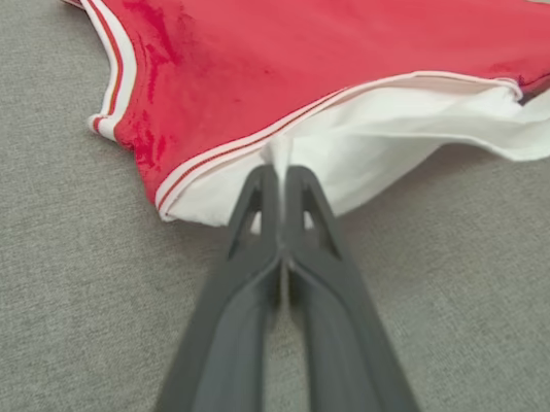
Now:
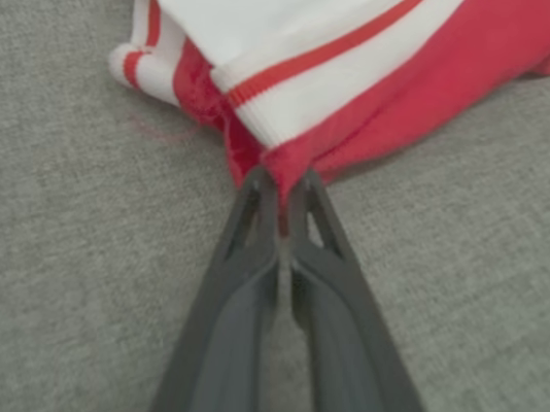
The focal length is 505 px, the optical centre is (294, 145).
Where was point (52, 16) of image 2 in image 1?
[62, 112]
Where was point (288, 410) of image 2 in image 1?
[168, 280]
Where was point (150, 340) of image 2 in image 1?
[107, 251]
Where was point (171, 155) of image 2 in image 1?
[121, 177]
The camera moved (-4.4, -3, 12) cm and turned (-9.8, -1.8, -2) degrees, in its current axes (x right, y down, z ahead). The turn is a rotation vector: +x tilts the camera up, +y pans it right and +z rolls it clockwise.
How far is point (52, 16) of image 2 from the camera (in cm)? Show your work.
Match in image 1: (62, 112)
Lens distortion: small
With the camera's turn undone = (62, 112) rotated by (9.8, 1.8, 2) degrees = (78, 16)
Parallax in x = 78 − 52 = 26 px
Pixels from centre = 78 − 294 = -216 px
Depth = (focal length × move right − pixels from centre × move ahead) / parallax = (505 × (-4.4) − (-216) × 12) / 26 = (-2222 − (-2592)) / 26 = 370 / 26 = 14.2 cm
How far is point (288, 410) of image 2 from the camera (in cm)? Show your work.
Match in image 1: (168, 280)
Lens distortion: small
With the camera's turn undone = (168, 280) rotated by (9.8, 1.8, 2) degrees = (185, 186)
Parallax in y = 186 − 410 = -224 px
Pixels from centre = 186 − 145 = 41 px
Depth = (focal length × move down − pixels from centre × move ahead) / parallax = (505 × (-3) − 41 × 12) / (-224) = (-1515 − 492) / (-224) = -2007 / (-224) = 9.0 cm
